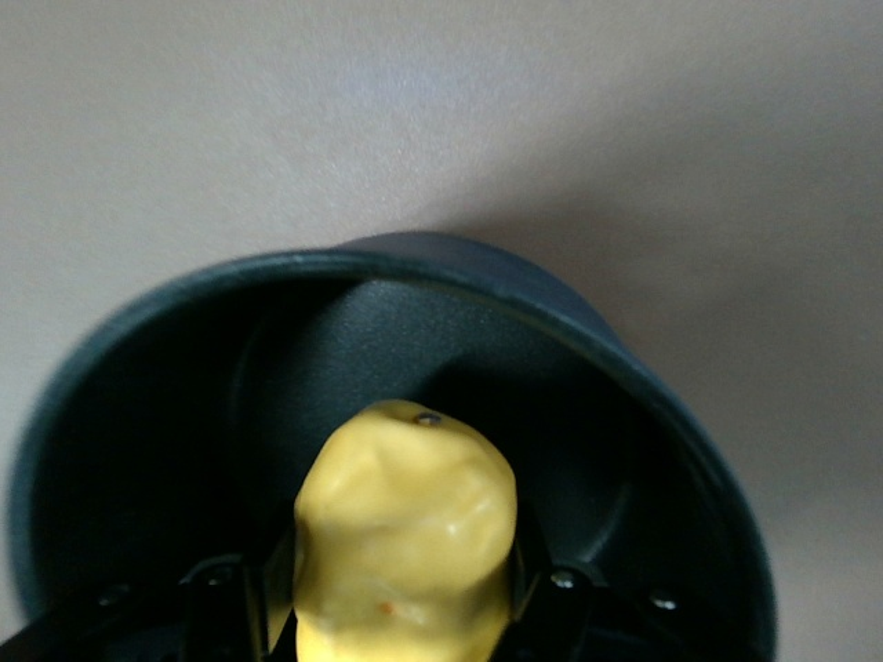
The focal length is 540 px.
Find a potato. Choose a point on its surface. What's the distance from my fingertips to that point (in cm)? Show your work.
Where the fingertips would meet: pixel (409, 527), depth ≈ 16.4 cm
Potato: pixel (407, 517), depth ≈ 11.4 cm
Ahead = object depth − fingertip depth = 11.4 − 16.4 = -5.0 cm
Right of the fingertips ≈ 0.3 cm
Down from the fingertips ≈ -2.0 cm
Distance = √(ahead² + right² + down²) = √((-5.0)² + 0.3² + (-2.0)²) = 5.4 cm
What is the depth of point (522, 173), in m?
0.17
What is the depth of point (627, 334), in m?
0.18
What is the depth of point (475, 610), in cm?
11.4
